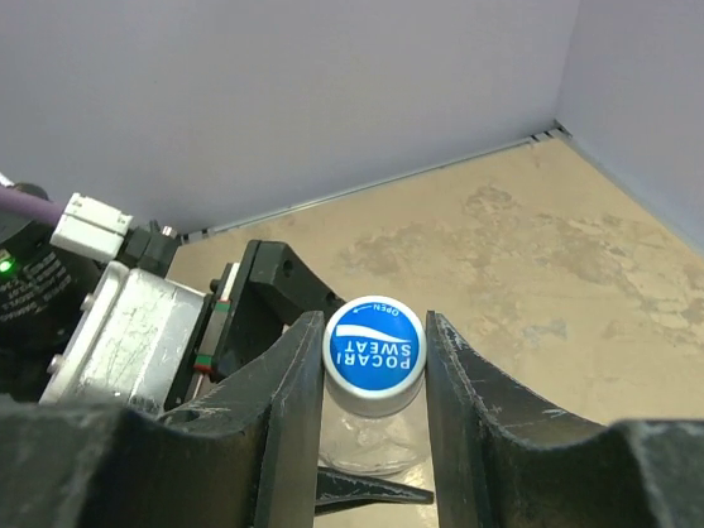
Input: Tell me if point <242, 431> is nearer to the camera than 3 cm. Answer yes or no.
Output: No.
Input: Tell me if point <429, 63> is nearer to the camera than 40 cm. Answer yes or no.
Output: No.
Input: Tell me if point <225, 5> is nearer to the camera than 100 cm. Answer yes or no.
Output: Yes.
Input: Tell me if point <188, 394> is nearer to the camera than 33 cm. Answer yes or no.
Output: Yes.
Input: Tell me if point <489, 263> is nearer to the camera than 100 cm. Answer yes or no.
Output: Yes.
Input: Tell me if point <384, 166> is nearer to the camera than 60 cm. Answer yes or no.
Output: No.
